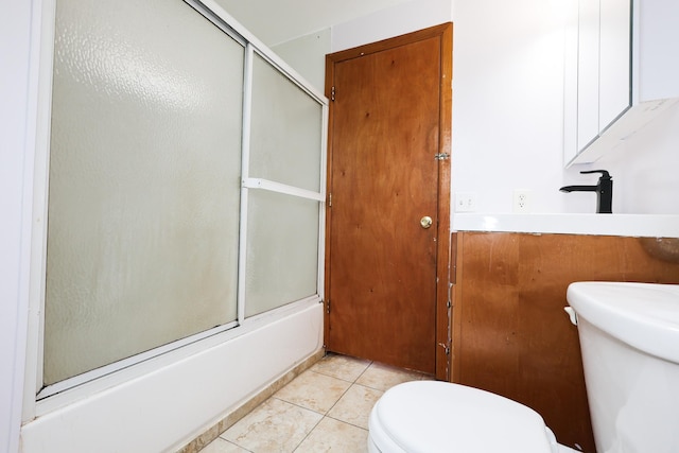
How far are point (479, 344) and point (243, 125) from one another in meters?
1.28

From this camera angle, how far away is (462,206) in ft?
4.93

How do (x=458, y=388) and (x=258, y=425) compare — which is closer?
(x=458, y=388)

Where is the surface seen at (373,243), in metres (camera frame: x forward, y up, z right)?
(1.71, -0.10, 0.20)

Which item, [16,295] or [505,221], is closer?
[16,295]

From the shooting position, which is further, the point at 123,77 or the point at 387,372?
the point at 387,372

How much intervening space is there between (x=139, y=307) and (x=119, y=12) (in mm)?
852

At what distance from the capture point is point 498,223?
101 centimetres

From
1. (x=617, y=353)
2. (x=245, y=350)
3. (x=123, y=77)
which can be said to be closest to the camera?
(x=617, y=353)

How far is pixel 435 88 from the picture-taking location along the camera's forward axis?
157 centimetres

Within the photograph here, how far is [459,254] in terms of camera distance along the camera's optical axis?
3.51ft

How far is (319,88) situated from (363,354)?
1713mm

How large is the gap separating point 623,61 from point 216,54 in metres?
1.27

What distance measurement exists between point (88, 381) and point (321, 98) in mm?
1691

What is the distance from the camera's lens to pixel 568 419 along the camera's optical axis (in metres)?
0.92

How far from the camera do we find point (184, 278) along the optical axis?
1008 mm

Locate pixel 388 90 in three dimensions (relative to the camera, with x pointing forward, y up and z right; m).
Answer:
(1.67, 0.79, 0.29)

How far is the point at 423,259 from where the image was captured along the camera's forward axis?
1577 millimetres

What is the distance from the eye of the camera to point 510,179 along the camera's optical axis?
1414 mm

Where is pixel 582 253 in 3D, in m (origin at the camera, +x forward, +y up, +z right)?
(0.91, -0.08, 0.77)

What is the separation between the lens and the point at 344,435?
1130 millimetres

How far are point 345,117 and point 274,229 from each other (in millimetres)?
864

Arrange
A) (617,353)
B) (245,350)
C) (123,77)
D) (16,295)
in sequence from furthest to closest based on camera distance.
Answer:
(245,350), (123,77), (16,295), (617,353)
